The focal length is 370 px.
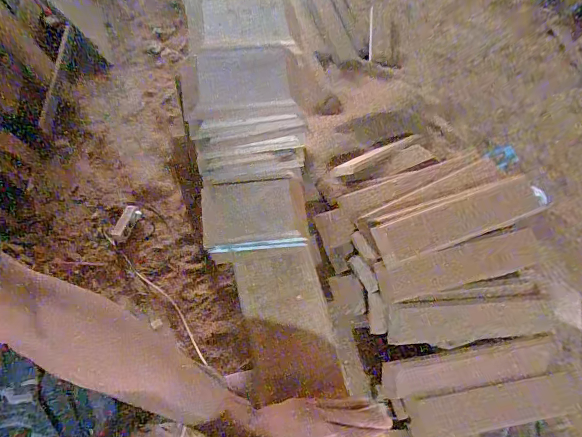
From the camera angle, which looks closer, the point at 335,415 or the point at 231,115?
the point at 335,415

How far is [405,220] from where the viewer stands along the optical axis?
1048 mm

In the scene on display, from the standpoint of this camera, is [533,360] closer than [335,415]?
No

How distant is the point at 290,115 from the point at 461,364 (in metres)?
0.85

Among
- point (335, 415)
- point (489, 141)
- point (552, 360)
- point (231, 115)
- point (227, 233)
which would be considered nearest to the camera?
point (335, 415)

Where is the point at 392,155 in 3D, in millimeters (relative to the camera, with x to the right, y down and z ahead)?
(366, -231, 1390)

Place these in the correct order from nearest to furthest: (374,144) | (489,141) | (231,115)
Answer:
(231,115), (374,144), (489,141)

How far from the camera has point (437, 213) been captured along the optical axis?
3.529ft

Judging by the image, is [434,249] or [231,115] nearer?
[231,115]

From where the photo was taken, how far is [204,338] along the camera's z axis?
1.994ft

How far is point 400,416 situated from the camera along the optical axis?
3.454ft

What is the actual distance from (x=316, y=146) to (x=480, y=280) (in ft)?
2.51

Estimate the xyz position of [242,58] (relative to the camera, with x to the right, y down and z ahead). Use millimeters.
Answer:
(-75, -244, 558)

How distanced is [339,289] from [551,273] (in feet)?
2.37

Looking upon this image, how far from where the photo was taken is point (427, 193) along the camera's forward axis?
1.13 m

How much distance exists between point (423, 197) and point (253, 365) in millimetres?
742

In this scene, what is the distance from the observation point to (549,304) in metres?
1.21

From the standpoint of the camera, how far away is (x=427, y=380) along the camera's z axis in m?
1.03

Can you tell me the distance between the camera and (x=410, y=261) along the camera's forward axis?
3.392 ft

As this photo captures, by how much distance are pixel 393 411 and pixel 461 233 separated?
531mm

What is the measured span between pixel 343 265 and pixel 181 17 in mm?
868

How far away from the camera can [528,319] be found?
113.5 cm

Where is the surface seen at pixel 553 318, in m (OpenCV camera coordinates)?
(0.781, 0.301, 1.197)
